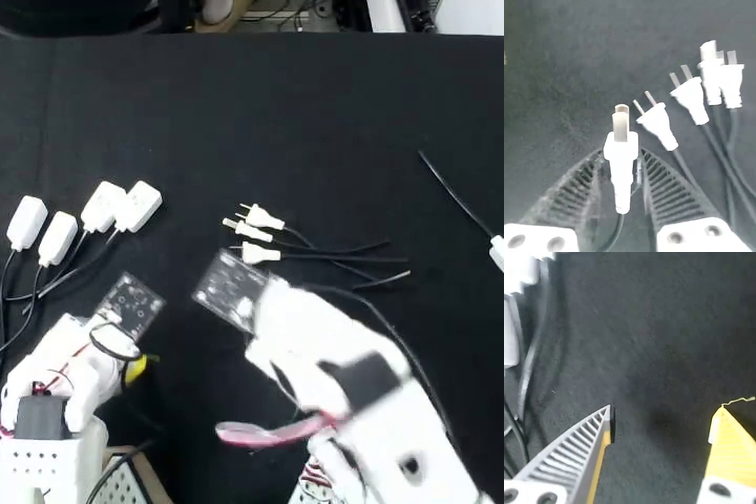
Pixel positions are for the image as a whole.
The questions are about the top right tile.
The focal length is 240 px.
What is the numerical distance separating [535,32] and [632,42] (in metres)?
0.07

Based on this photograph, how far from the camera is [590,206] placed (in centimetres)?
9.0

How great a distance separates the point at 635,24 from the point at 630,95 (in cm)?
5.5

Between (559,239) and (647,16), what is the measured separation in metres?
0.17

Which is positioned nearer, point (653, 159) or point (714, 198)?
point (653, 159)

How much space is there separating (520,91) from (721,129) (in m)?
0.16

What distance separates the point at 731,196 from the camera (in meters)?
0.21

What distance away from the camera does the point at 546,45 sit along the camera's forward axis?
0.17 meters

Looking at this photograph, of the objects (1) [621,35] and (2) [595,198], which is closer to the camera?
(2) [595,198]

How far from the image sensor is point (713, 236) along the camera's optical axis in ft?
0.24

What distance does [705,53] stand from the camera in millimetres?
201

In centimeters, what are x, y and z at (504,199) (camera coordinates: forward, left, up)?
(17.1, 8.7, -5.1)

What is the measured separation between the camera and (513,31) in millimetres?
169

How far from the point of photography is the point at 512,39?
169mm

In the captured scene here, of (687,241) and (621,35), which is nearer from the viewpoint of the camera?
(687,241)

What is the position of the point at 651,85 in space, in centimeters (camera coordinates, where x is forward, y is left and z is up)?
(19.3, -1.7, 3.3)

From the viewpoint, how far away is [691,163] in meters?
0.20
